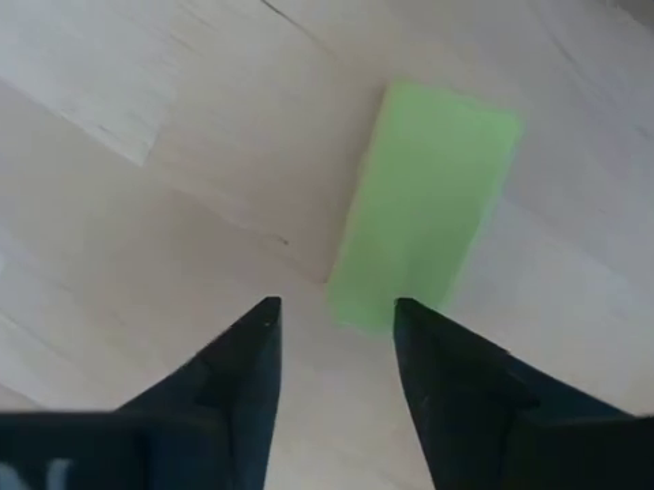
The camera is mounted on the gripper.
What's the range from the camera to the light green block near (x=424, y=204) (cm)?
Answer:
11.5 cm.
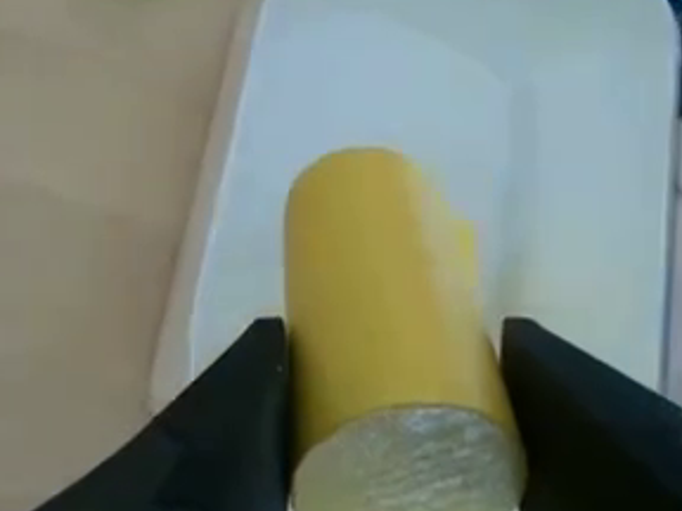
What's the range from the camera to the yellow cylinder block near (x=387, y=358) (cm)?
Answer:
9.2 cm.
